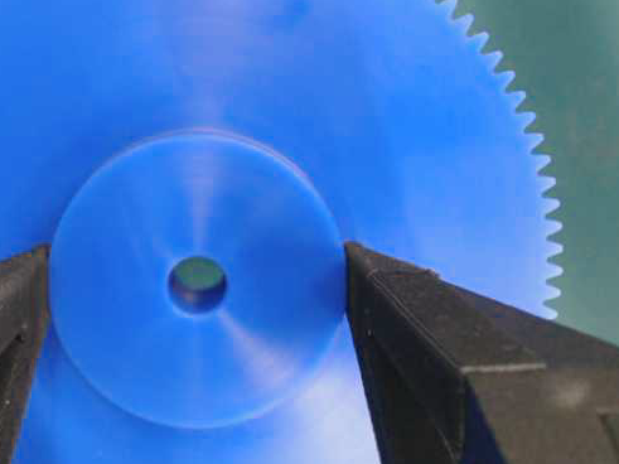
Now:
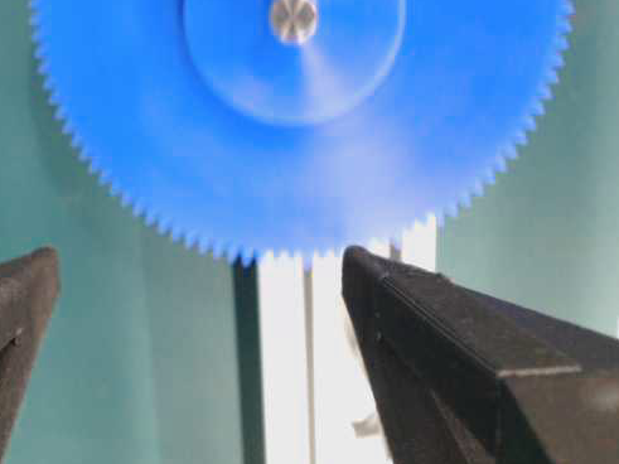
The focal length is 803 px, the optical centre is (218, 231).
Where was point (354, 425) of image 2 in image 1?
out of view
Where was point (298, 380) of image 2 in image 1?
out of view
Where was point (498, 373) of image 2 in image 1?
on the gripper
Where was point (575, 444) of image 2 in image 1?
on the gripper
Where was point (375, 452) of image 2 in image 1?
out of view
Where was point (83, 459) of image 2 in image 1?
out of view
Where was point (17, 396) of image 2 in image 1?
on the gripper
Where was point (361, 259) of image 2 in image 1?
on the gripper
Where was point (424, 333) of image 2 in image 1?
on the gripper
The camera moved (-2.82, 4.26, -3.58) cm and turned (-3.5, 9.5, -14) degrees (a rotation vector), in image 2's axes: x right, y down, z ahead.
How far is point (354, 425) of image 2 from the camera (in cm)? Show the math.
In image 1: out of view, so can't triangulate
Depth by eye ≈ 29.9 cm
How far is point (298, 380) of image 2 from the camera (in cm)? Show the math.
In image 1: out of view, so can't triangulate
Depth by eye ≈ 30.1 cm
